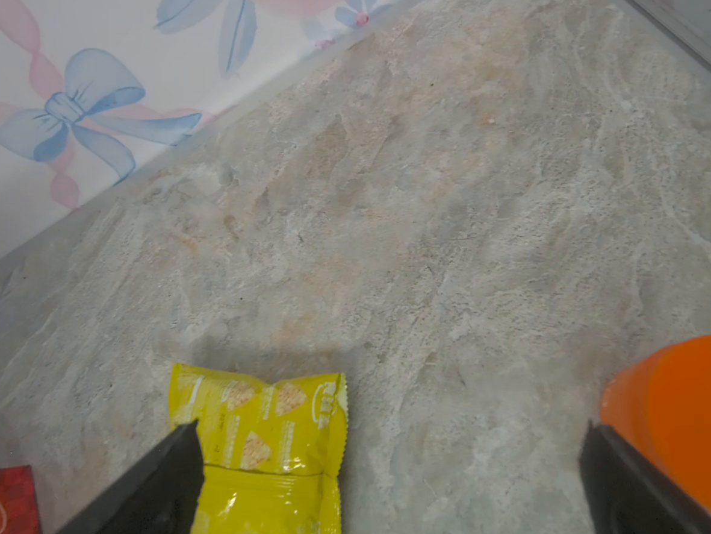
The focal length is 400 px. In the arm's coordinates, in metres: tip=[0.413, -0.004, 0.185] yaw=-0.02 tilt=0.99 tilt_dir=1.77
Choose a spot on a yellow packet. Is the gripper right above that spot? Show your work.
Yellow packet: at (270, 428)
Where the gripper would land: (482, 444)
Gap right in the picture ~ -0.122 m
Gap up in the picture ~ 0.010 m
Picture right, in the arm's axes = (cos(yaw), sin(yaw)) = (cos(-0.02), sin(-0.02)) = (1.000, -0.020)
Picture up, in the arm's axes = (-sin(yaw), cos(yaw)) = (0.020, 1.000)
Move = gap right * picture right + gap up * picture up = -0.122 * (1.000, -0.020) + 0.010 * (0.020, 1.000) = (-0.122, 0.012) m
Target = tip + move = (0.413, -0.004) + (-0.122, 0.012) = (0.291, 0.008) m
Distance to move = sqrt((-0.122)**2 + 0.012**2) = 0.123 m
Lined up (within 0.02 m)? 0.123 >= 0.02, so no
